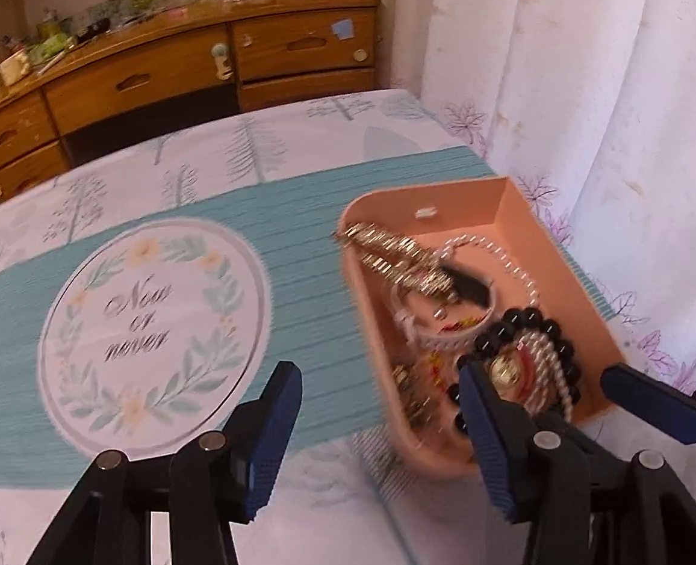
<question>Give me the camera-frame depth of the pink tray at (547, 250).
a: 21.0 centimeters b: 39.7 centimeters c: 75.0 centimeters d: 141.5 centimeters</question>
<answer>a: 21.0 centimeters</answer>
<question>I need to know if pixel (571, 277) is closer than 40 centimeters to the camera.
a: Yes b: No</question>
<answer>a: Yes</answer>
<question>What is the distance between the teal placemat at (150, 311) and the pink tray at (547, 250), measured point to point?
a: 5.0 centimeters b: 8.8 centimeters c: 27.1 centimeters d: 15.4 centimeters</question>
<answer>c: 27.1 centimeters</answer>
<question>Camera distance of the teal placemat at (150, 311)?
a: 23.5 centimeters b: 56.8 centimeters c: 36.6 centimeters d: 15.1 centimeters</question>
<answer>a: 23.5 centimeters</answer>
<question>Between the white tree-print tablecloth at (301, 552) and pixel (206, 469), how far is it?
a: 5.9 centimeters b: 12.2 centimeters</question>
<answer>b: 12.2 centimeters</answer>
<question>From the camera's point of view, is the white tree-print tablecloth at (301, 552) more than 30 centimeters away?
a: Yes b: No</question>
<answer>b: No</answer>
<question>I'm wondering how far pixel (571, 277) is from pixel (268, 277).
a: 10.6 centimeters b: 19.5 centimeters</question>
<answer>b: 19.5 centimeters</answer>
